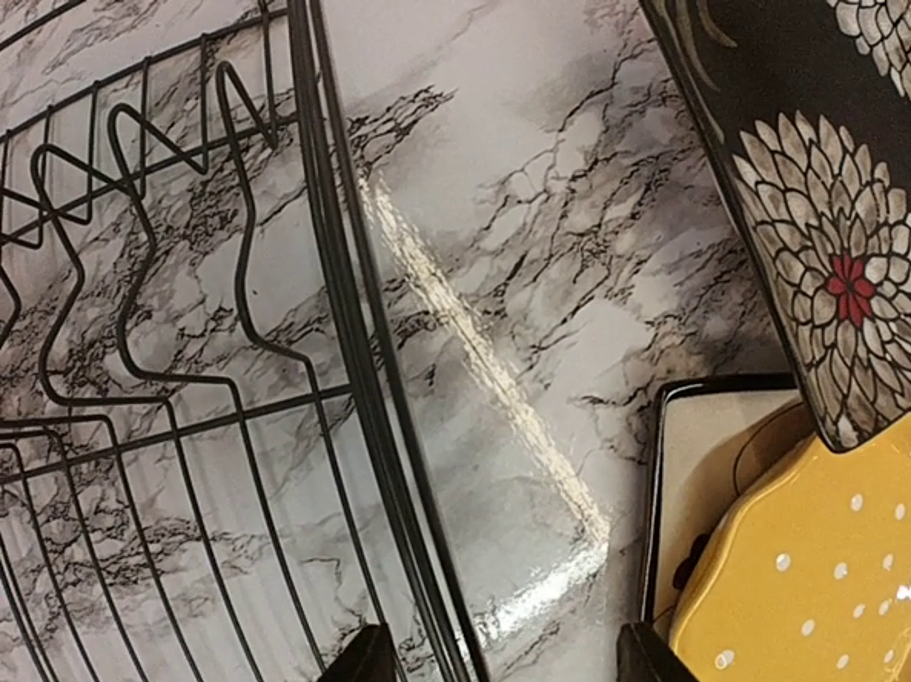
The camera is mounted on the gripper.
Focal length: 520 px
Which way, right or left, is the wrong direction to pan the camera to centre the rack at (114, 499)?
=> right
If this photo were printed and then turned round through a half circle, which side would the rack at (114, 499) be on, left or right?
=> right
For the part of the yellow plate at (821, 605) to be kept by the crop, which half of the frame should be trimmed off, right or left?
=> left
